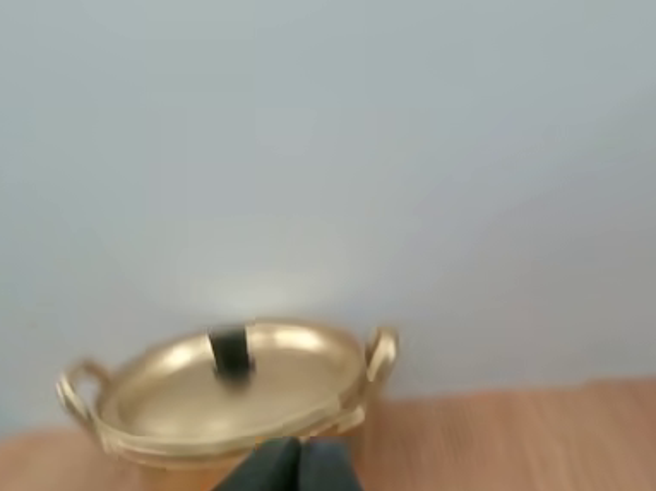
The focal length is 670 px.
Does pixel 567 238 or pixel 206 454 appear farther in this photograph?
pixel 567 238

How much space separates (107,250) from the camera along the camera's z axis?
0.504 metres

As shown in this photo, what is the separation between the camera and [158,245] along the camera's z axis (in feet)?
1.633

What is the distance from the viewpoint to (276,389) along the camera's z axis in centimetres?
39.3

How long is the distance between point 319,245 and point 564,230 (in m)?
0.174

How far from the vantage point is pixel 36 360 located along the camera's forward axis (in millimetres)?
539

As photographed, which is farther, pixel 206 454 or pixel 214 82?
pixel 214 82

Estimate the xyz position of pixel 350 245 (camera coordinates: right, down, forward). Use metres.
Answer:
(0.017, 0.001, 0.482)

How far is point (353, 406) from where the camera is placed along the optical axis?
0.381m

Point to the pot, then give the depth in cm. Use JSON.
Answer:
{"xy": [226, 396], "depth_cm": 39.5}

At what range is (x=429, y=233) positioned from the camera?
1.551 ft

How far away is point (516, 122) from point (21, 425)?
0.458 m

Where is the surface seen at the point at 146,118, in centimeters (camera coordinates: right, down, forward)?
(-12.2, -8.5, 46.8)

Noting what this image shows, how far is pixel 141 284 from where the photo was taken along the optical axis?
1.672 ft

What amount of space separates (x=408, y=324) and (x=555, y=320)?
4.31 inches

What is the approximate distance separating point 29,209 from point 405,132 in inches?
10.83

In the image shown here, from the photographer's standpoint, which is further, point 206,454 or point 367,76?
point 367,76

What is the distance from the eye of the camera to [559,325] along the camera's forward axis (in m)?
0.483
